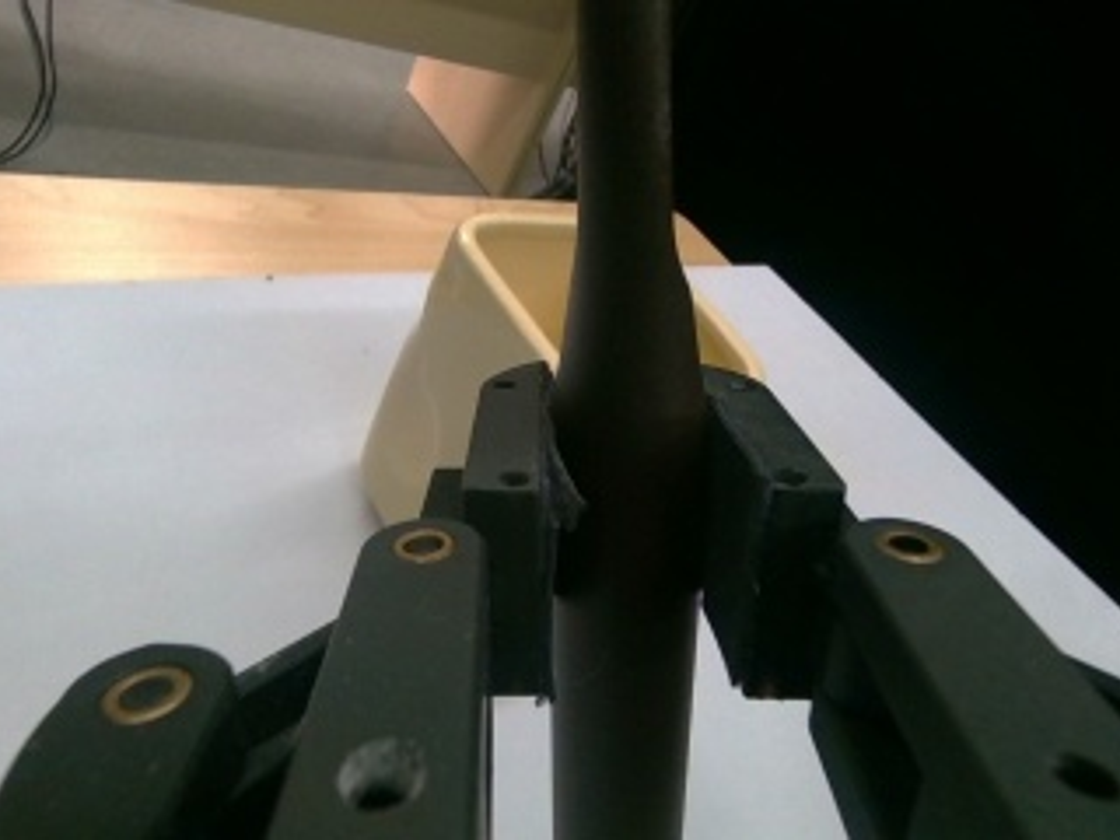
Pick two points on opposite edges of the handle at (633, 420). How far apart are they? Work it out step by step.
Actual size ≈ 1.8 cm
Opposite edges: (558, 420), (705, 420)
Apparent size = 705 − 558 = 147 px
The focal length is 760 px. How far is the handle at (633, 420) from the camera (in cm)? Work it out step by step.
Depth = focal length × actual size ÷ apparent size = 760 × 1.8 ÷ 147 = 9.3 cm
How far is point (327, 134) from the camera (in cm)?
187.9
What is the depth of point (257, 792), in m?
0.060
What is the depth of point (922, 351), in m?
1.157
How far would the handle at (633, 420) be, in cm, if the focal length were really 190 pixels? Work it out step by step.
Depth = focal length × actual size ÷ apparent size = 190 × 1.8 ÷ 147 = 2.3 cm
